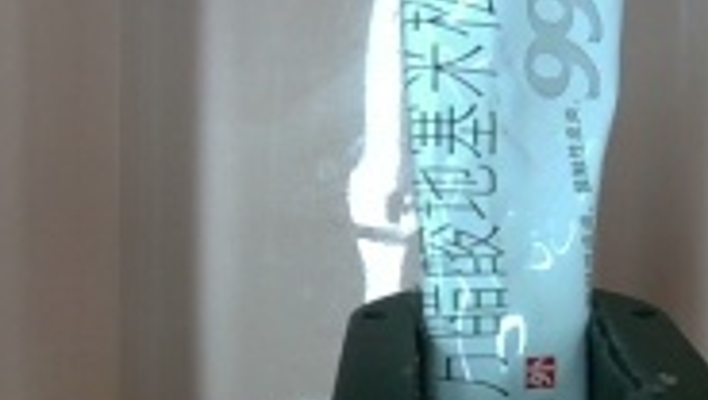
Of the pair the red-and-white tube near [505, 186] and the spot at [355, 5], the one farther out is the spot at [355, 5].
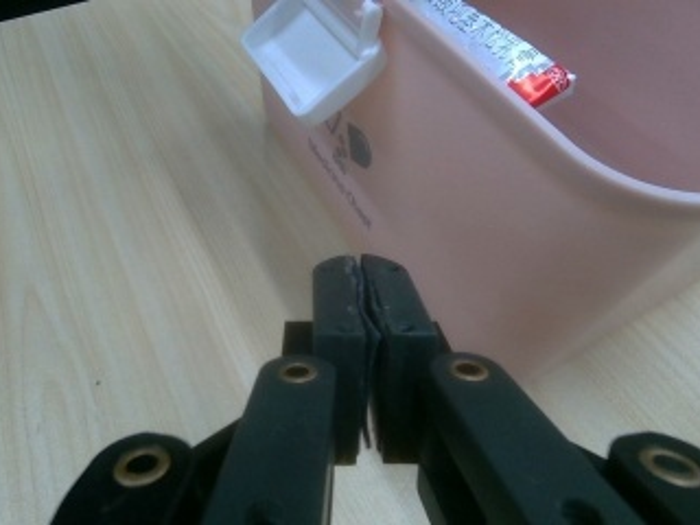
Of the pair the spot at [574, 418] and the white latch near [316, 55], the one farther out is the spot at [574, 418].
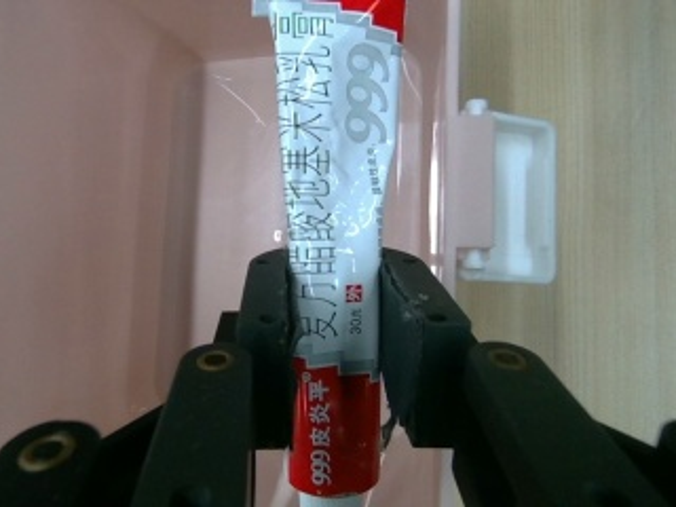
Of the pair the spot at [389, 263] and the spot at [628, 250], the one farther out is the spot at [628, 250].
